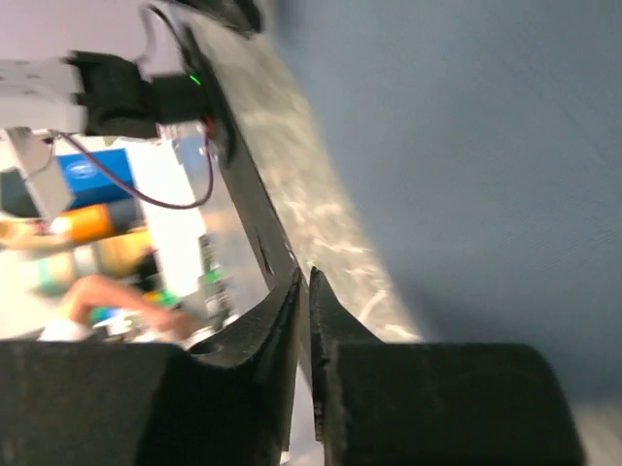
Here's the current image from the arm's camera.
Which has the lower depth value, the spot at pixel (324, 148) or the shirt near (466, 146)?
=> The shirt near (466, 146)
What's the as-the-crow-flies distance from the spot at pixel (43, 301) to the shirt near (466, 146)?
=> About 269.9 centimeters
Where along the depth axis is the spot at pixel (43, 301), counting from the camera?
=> About 221.4 centimeters
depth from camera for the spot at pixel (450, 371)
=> About 3.2 centimeters
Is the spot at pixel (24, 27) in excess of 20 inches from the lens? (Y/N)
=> Y
